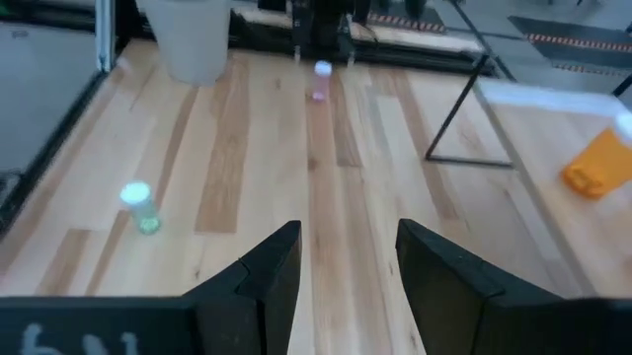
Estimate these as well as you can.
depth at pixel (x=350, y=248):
0.38 m
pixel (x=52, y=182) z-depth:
0.37 m
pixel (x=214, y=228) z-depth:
0.37 m
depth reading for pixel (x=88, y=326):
0.04 m
